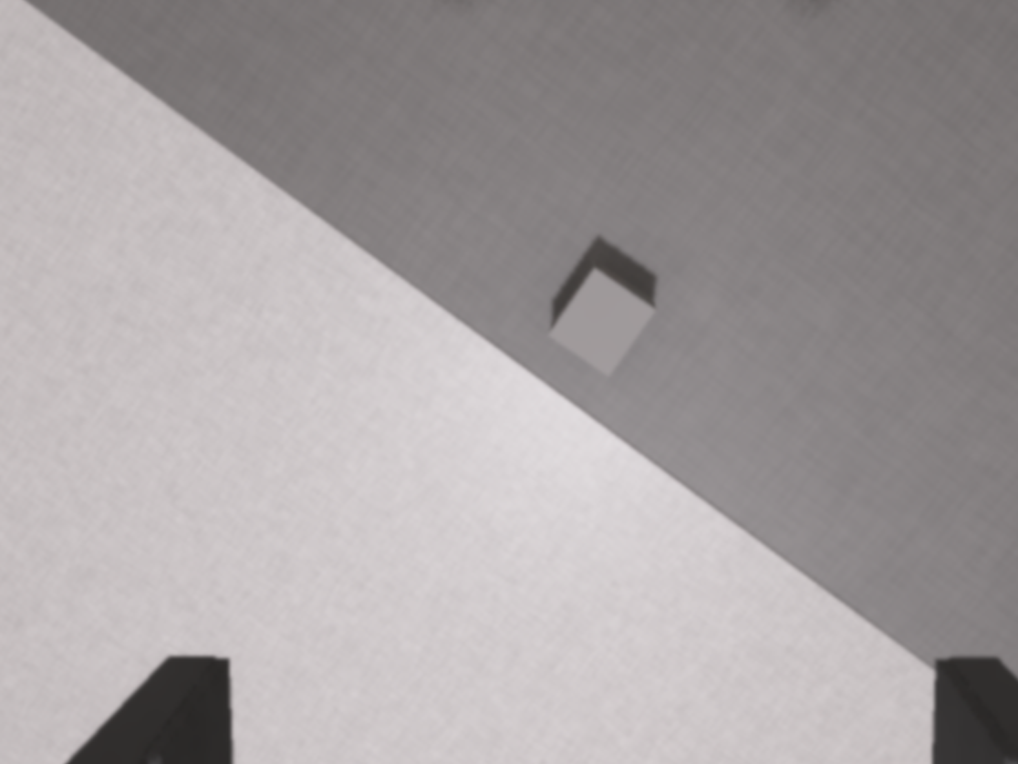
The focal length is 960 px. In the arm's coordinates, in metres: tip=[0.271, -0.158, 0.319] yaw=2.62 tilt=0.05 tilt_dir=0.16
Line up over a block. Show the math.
Block: at (603, 319)
Going straight down, the gripper lands at: (605, 362)
Gap right in the image ≈ -0.001 m
Gap up in the image ≈ 0.016 m
Image right, in the arm's axes = (cos(yaw), sin(yaw)) = (cos(2.62), sin(2.62)) = (-0.867, 0.498)
Image up, in the arm's axes = (-sin(yaw), cos(yaw)) = (-0.498, -0.867)
Move = gap right * image right + gap up * image up = -0.001 * (-0.867, 0.498) + 0.016 * (-0.498, -0.867) = (-0.007, -0.014) m
Goal = tip + move = (0.271, -0.158) + (-0.007, -0.014) = (0.264, -0.172) m
Length of the move = sqrt((-0.007)^2 + (-0.014)^2) = 0.016 m
Lined up to begin with (within 0.02 m)? 0.016 < 0.02, so yes
